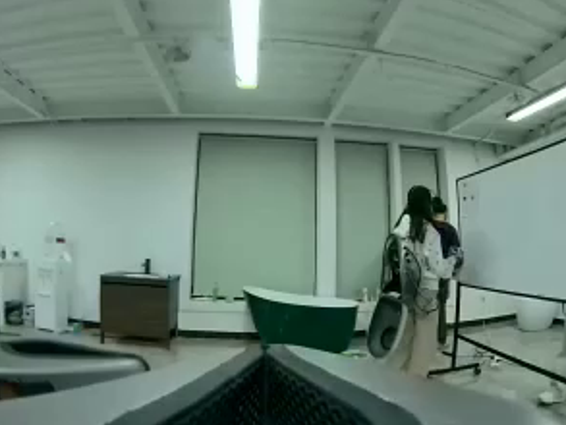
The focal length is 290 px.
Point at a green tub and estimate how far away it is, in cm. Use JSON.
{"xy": [310, 319], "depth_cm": 289.2}
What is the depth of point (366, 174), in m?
4.196
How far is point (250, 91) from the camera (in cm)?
378.0
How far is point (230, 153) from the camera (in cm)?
406.9
